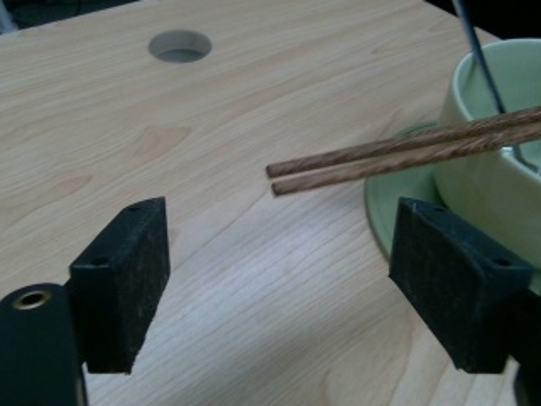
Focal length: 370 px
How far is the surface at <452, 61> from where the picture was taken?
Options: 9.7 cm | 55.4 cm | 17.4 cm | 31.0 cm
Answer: 31.0 cm
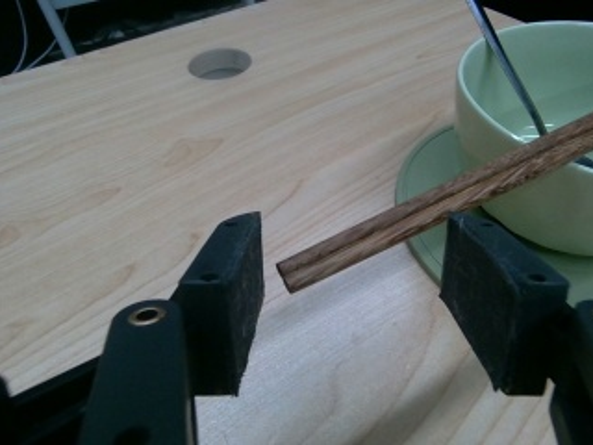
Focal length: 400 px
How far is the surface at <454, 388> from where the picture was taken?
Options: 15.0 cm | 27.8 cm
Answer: 15.0 cm
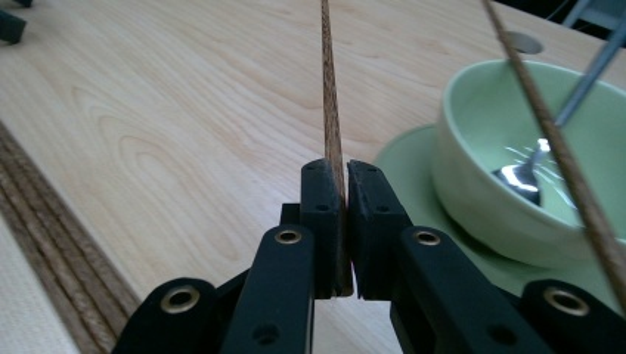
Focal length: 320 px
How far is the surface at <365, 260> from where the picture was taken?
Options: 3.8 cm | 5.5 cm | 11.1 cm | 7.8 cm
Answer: 7.8 cm
